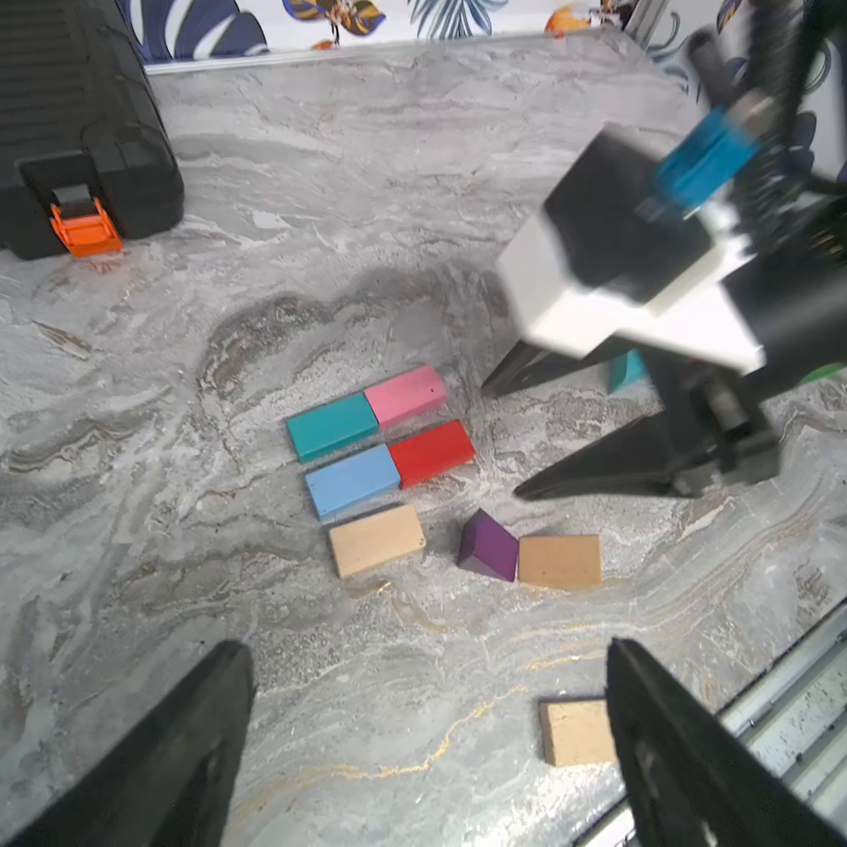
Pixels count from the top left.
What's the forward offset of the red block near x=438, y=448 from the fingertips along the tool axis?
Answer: Close to 23.3 centimetres.
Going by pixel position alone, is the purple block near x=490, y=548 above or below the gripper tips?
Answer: In the photo, the purple block near x=490, y=548 is above the gripper tips.
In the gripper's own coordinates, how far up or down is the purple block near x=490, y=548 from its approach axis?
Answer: In the gripper frame, the vertical correction needed to align with the purple block near x=490, y=548 is 13.6 centimetres down.
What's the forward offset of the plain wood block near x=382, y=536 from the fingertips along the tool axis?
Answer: Close to 17.8 centimetres.
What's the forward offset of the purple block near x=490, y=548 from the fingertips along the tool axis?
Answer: Close to 17.7 centimetres.
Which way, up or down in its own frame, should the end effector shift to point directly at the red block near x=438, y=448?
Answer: For pointing at the red block near x=438, y=448, the required vertical shift in gripper coordinates is down.
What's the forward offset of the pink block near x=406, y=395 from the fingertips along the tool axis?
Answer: Close to 26.2 centimetres.
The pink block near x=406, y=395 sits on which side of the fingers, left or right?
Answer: Left, as far as I can tell.
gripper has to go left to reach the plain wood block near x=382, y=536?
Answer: Yes
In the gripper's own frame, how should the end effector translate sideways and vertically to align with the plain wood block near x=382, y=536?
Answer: It's 3.2 centimetres left and 12.7 centimetres down in the gripper's frame.
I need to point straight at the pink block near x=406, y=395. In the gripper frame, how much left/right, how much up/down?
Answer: To center the pink block near x=406, y=395 on the tool axis, the gripper moves 1.9 centimetres left and 7.1 centimetres down.
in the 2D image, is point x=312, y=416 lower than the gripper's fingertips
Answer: No.
